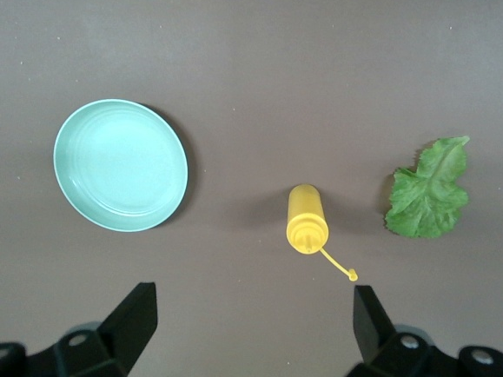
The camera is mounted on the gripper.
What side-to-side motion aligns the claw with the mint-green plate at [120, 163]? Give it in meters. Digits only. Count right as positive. -0.23
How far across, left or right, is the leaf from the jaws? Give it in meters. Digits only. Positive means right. +0.23
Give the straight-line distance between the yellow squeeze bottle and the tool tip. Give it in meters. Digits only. 0.21
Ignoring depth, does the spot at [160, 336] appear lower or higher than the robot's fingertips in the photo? lower
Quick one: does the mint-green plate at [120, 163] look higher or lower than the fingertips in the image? higher
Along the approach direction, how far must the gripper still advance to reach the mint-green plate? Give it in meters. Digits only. 0.35
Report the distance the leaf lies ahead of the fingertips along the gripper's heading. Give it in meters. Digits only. 0.33
